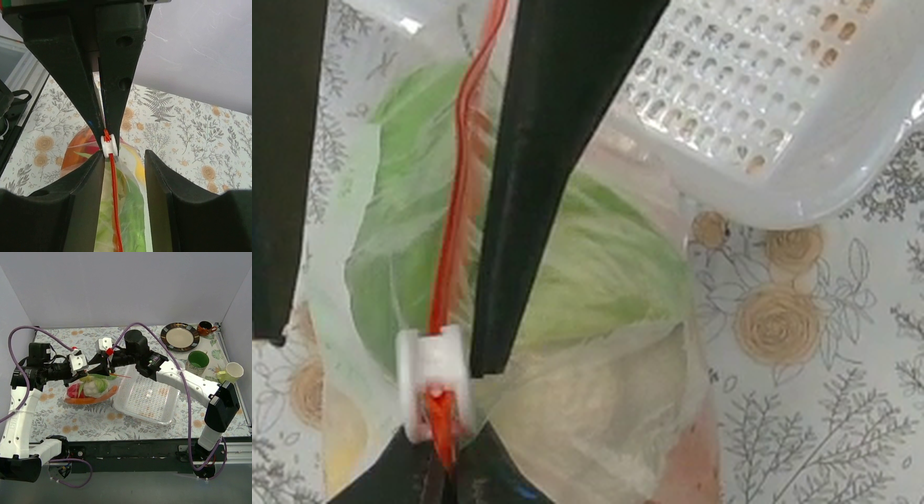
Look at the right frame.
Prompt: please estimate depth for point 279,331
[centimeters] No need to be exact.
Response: 11 cm

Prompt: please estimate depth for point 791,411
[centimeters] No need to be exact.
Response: 40 cm

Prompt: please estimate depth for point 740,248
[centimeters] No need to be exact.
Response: 42 cm

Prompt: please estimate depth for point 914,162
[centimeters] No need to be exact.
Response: 42 cm

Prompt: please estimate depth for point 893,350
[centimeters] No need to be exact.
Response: 40 cm

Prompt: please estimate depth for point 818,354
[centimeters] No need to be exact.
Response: 41 cm

